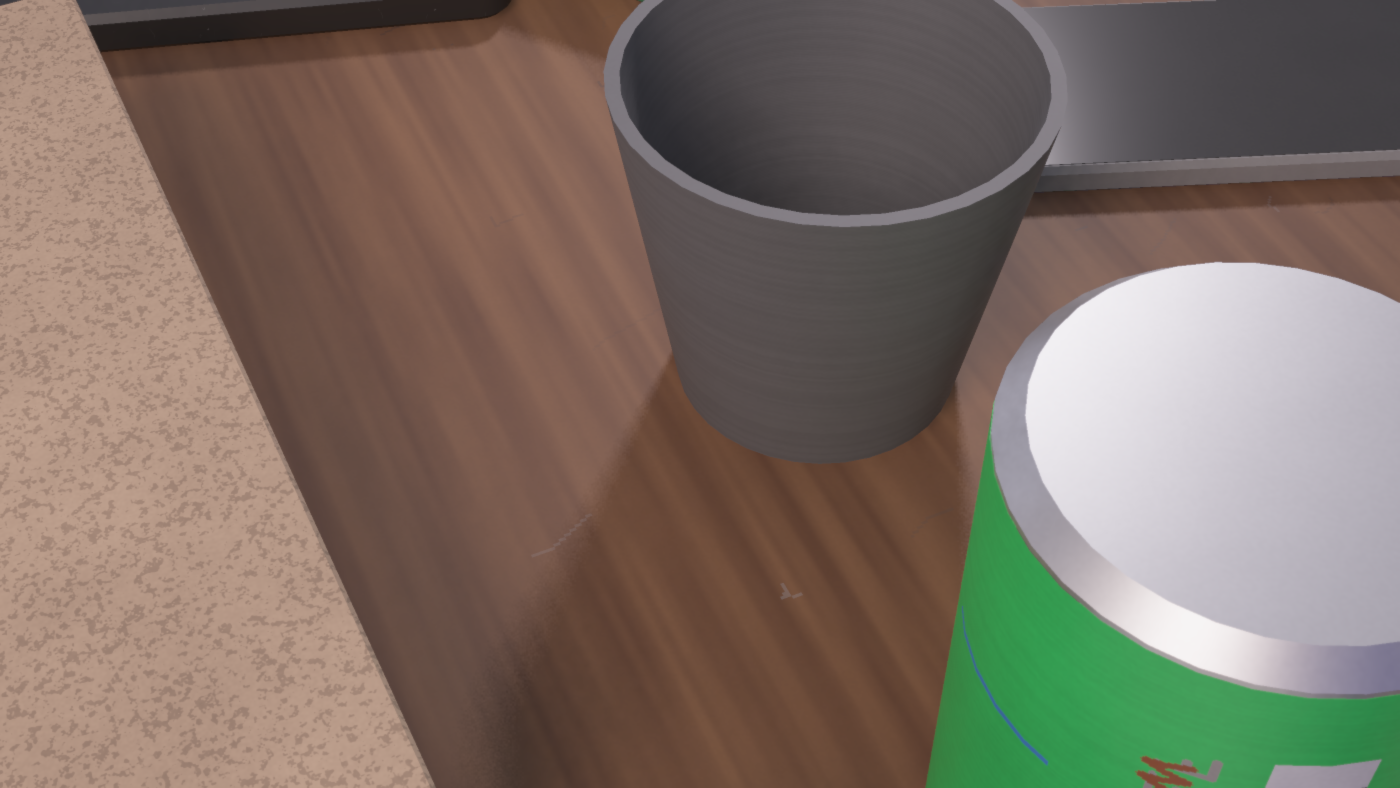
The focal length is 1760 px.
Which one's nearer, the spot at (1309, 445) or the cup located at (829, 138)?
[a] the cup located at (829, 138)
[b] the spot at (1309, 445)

b

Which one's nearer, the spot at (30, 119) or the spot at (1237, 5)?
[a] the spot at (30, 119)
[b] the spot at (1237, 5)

a

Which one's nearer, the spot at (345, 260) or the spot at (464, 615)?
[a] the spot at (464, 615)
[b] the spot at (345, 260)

a

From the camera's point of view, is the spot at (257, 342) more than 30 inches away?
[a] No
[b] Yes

a

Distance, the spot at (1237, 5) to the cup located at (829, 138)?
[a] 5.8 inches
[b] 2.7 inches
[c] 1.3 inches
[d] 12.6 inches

a

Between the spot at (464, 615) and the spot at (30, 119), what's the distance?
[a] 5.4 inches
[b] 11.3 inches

a

